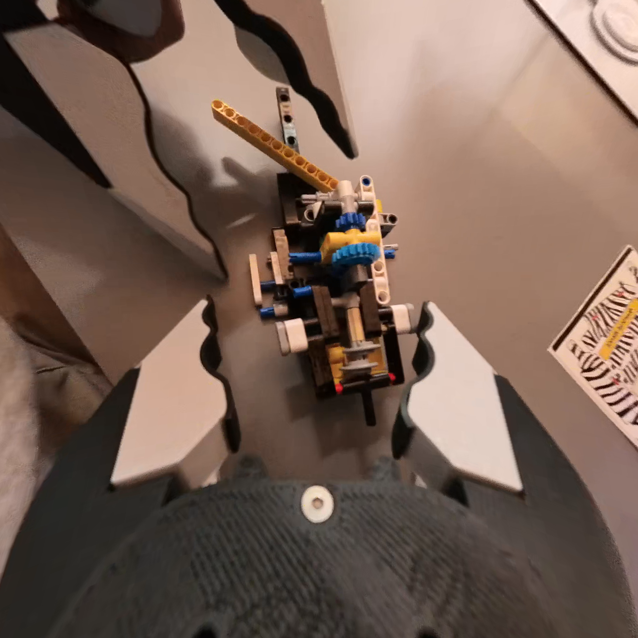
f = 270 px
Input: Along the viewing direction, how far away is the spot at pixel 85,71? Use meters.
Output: Maybe 0.083 m.
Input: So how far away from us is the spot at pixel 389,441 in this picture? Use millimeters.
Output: Close to 158 mm.
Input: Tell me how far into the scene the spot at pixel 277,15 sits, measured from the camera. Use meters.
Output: I'd say 0.099 m.
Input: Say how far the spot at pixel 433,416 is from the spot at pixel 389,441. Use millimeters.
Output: Looks like 99 mm.
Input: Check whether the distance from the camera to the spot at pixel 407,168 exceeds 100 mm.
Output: Yes.
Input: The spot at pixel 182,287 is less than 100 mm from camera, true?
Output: No.
